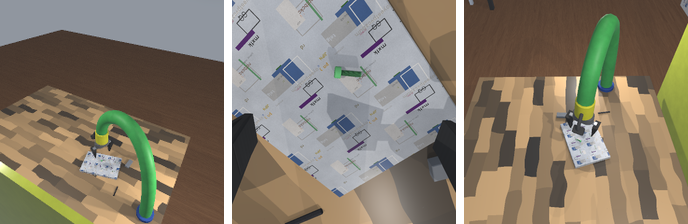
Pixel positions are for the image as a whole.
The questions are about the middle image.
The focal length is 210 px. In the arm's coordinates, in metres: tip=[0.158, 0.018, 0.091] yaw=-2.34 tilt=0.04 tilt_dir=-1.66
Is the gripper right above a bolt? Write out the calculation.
Bolt: pixel (345, 73)
Spot straight below the gripper: (337, 78)
Error right in the picture ≈ 0.006 m
Error up in the picture ≈ 0.007 m
Picture right, in the arm's axes = (cos(yaw), sin(yaw)) = (cos(-2.34), sin(-2.34)) = (-0.696, -0.718)
Picture up, in the arm's axes = (-sin(yaw), cos(yaw)) = (0.718, -0.696)
Move = error right × picture right + error up × picture up = 0.006 × (-0.696, -0.718) + 0.007 × (0.718, -0.696) = (0.001, -0.009) m
New position = tip + move = (0.158, 0.018) + (0.001, -0.009) = (0.159, 0.009) m
Distance to move = √(0.001² + (-0.009)²) = 0.009 m
Lined up (within 0.02 m)? 0.009 < 0.02, so yes
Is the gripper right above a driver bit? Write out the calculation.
Driver bit: pixel (306, 217)
Spot straight below the gripper: (337, 78)
Error right in the picture ≈ -0.030 m
Error up in the picture ≈ -0.200 m
Picture right, in the arm's axes = (cos(yaw), sin(yaw)) = (cos(-2.34), sin(-2.34)) = (-0.696, -0.718)
Picture up, in the arm's axes = (-sin(yaw), cos(yaw)) = (0.718, -0.696)
Move = error right × picture right + error up × picture up = -0.030 × (-0.696, -0.718) + (-0.200) × (0.718, -0.696) = (-0.123, 0.161) m
New position = tip + move = (0.158, 0.018) + (-0.123, 0.161) = (0.035, 0.179) m
Distance to move = √((-0.123)² + 0.161²) = 0.203 m
Lined up (within 0.02 m)? 0.203 ≥ 0.02, so no
